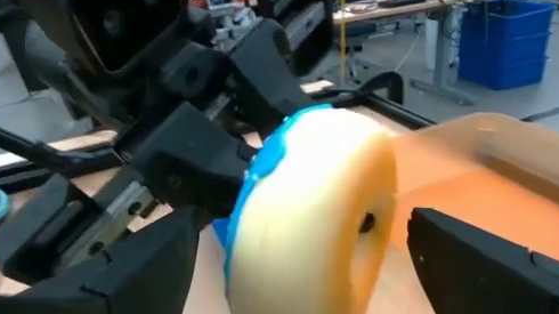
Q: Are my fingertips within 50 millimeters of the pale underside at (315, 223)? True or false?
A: true
